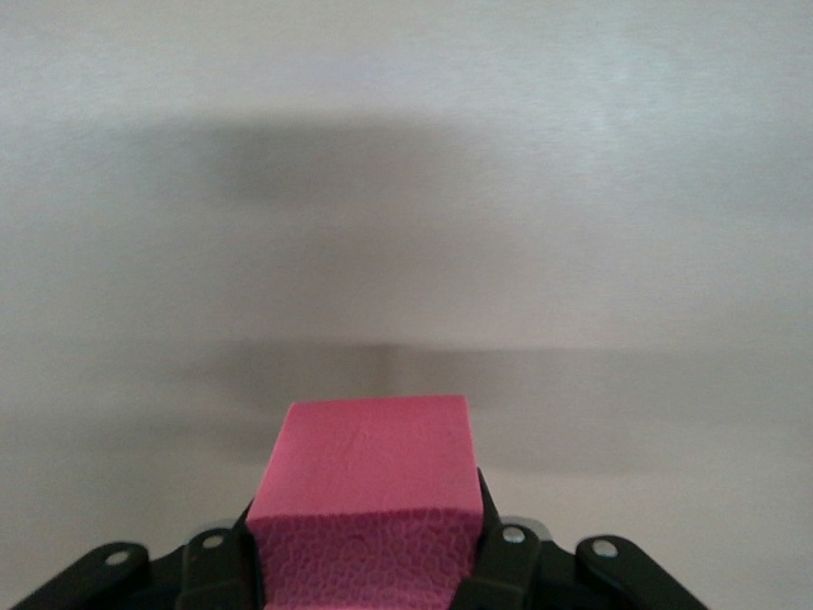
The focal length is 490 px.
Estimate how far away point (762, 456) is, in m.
0.23
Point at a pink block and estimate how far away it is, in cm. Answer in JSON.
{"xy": [365, 515], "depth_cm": 11.1}
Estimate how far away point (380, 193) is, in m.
0.20
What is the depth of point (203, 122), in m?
0.20
